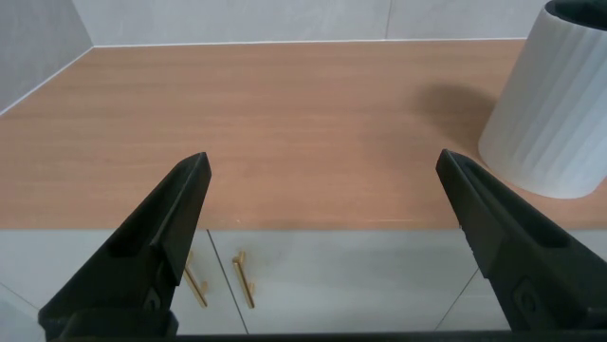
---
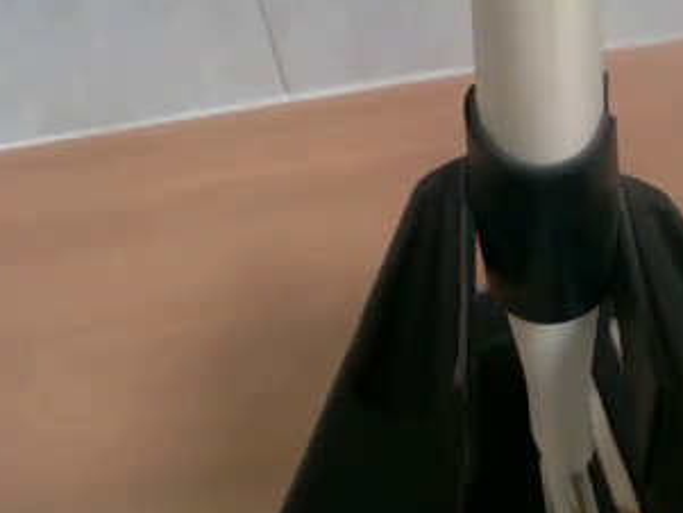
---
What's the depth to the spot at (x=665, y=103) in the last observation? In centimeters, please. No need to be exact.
Roughly 57 cm.
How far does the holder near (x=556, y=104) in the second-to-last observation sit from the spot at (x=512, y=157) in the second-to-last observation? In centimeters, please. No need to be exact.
Roughly 8 cm.
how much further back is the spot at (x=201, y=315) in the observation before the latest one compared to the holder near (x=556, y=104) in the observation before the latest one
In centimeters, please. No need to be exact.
Roughly 29 cm.
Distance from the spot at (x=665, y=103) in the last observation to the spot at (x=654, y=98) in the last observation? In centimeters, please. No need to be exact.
Roughly 1 cm.
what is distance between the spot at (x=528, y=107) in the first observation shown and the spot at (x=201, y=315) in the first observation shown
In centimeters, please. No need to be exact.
Roughly 66 cm.
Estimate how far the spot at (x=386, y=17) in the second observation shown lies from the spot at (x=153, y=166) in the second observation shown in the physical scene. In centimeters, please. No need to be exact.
Roughly 22 cm.
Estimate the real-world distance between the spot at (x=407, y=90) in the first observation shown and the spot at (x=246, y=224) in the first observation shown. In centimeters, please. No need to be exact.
Roughly 44 cm.
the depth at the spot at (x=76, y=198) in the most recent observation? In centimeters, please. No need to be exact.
Roughly 60 cm.
